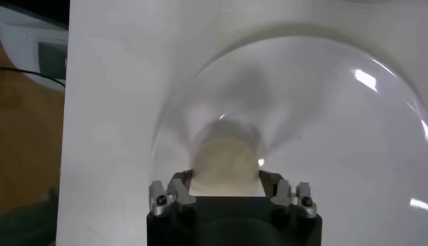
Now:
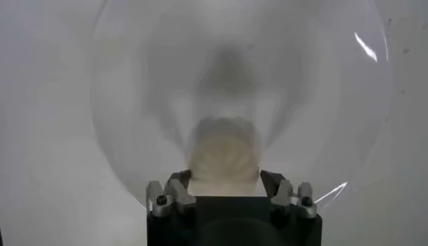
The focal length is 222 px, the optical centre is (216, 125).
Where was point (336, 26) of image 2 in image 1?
[385, 124]
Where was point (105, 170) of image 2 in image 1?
hidden
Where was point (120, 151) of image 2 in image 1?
hidden
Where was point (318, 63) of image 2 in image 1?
[364, 156]
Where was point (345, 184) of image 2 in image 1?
out of view
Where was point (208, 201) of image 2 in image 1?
on the gripper
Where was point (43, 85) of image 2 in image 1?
[113, 148]
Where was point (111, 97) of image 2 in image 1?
[170, 170]
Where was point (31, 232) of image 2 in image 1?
out of view
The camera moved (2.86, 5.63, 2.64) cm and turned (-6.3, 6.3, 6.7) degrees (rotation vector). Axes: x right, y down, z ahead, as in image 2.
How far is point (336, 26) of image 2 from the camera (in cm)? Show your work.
Match in image 1: (385, 124)
Lens distortion: small
Without the rotation = (385, 124) rotated by (6.3, -6.3, -6.7) degrees = (348, 83)
Disparity in y = 83 - 26 = 57 px
Pixels from centre = 83 - 125 = -42 px
Depth = (focal length * move down - pixels from centre * move ahead) / disparity = (222 * 5.63 - (-42) * 2.64) / 57 = (1249.86 - (-110.88)) / 57 = 1360.74 / 57 = 23.9 cm
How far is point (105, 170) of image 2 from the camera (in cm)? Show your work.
Match in image 1: hidden, so can't triangulate
Depth by eye: about 24.6 cm
